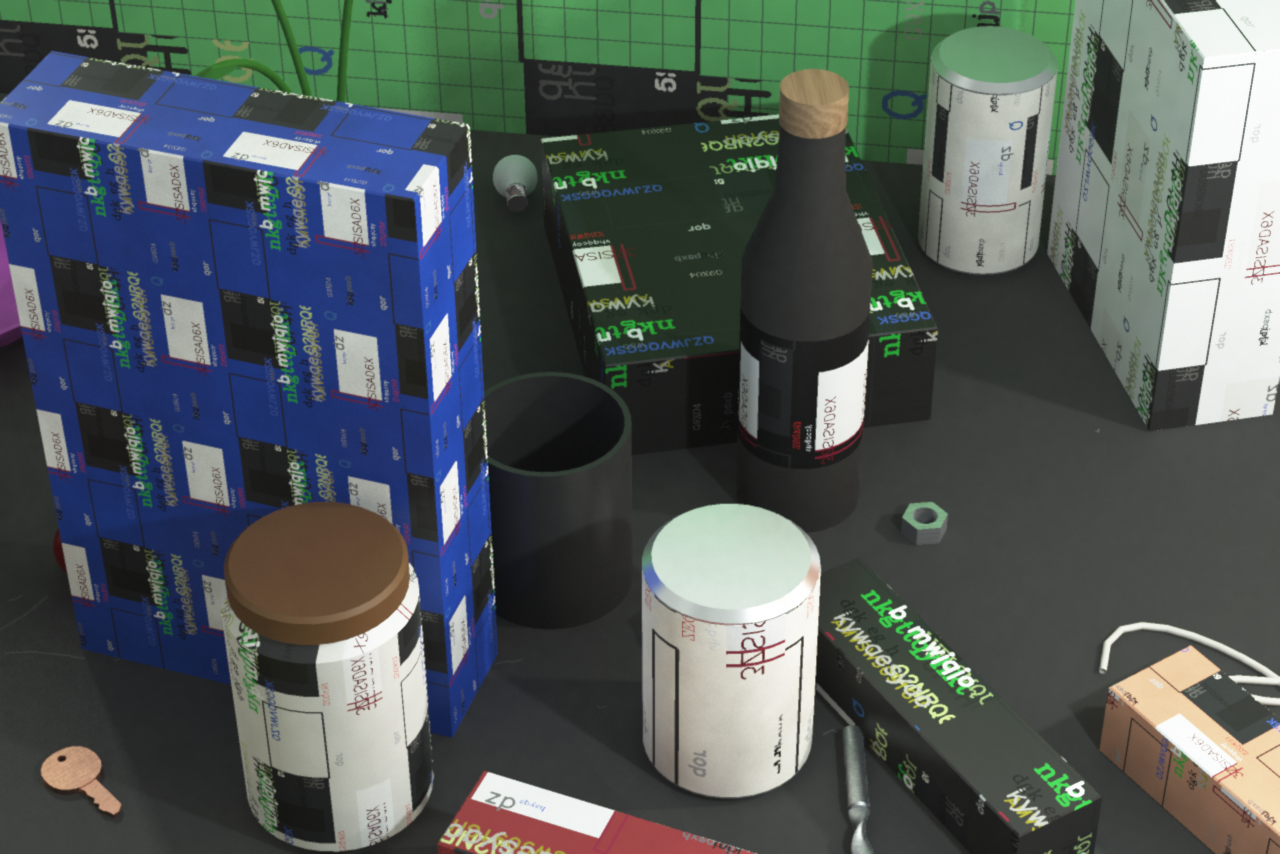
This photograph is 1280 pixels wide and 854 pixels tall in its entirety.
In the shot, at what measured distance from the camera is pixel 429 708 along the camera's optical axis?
1.153 metres

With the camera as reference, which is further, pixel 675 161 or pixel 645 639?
pixel 675 161

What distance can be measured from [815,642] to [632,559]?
153mm

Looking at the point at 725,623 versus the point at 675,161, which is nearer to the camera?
the point at 725,623

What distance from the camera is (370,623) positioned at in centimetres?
103.6

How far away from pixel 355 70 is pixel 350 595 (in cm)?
58.8

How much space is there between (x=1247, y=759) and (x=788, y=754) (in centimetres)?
19.1

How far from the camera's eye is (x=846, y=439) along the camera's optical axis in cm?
124.1

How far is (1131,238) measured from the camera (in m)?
1.314

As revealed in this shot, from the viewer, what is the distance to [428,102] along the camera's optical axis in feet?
5.109

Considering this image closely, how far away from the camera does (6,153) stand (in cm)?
103.5

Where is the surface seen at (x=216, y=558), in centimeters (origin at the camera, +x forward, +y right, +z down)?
(113.8, -18.3, 5.7)

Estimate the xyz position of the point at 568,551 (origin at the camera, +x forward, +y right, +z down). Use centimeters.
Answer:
(118.7, -3.2, 5.6)

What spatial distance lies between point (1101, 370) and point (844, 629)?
282mm

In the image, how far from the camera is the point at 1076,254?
1.399 meters

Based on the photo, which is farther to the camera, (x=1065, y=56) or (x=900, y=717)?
(x=1065, y=56)

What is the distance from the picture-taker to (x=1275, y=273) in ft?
4.192

